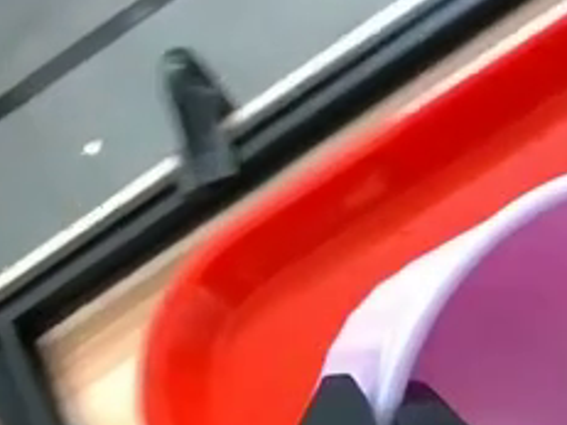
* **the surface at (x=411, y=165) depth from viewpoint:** 0.324 metres
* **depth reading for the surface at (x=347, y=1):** 1.630 metres
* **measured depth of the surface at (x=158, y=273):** 0.359 metres
